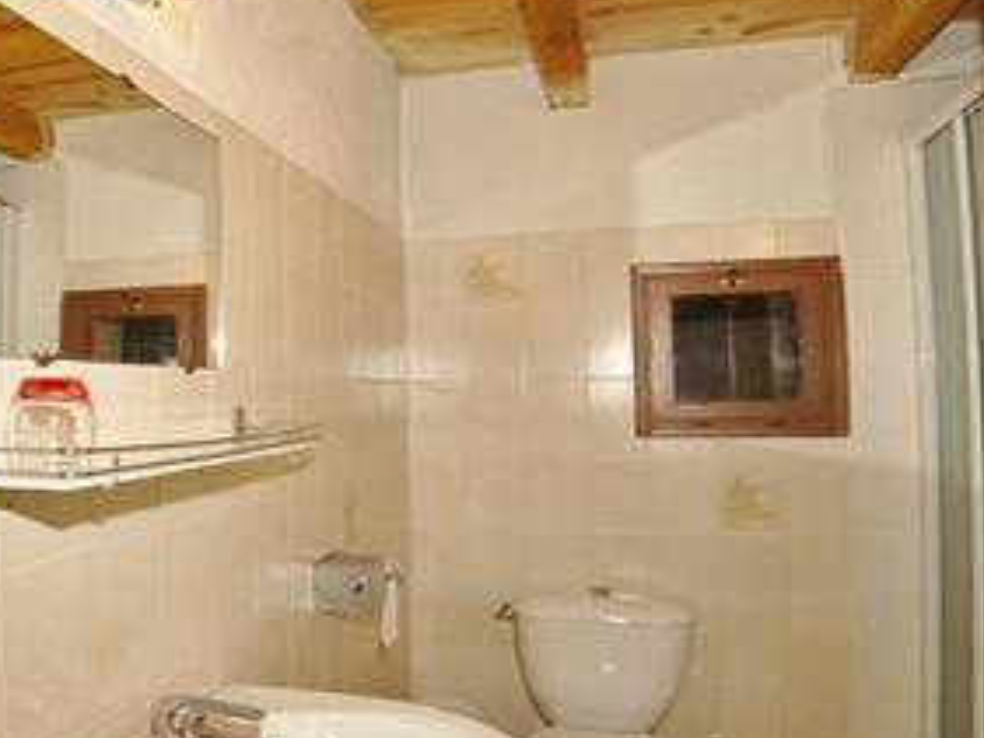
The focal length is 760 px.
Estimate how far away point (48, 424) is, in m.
0.838
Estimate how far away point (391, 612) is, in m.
1.587
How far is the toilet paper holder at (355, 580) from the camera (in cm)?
154.6
